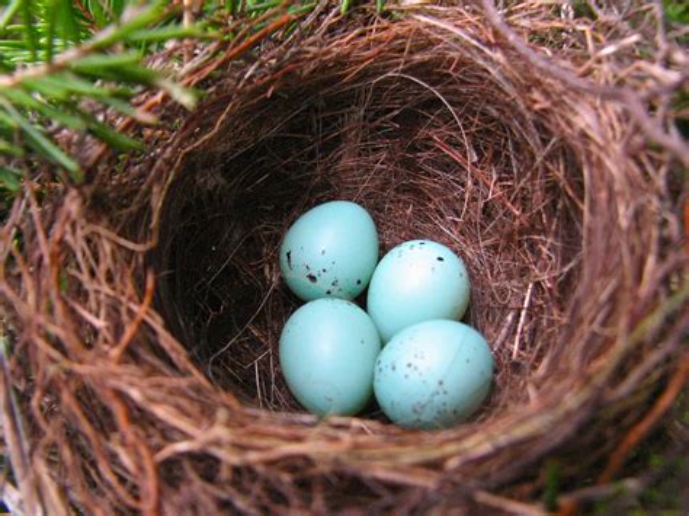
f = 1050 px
Let me know the depth of the nest cup at [388, 166]. Roughly is fine.
=> The camera is 7 inches from the nest cup at [388, 166].
The egg clutch at [384, 335] is how far from the camera? Roughly is fine.
=> 7 inches, roughly.
What's the depth to the pale blue eggshell at [330, 356]? Roughly is fine.
=> Maybe 6 inches.
Depth estimate for the blue egg at [433, 374], please. Roughly is fine.
=> The depth is 6 inches.
Relative to the camera, is pixel [641, 191] farther off than pixel [199, 319]? Reply YES or NO.
=> NO.
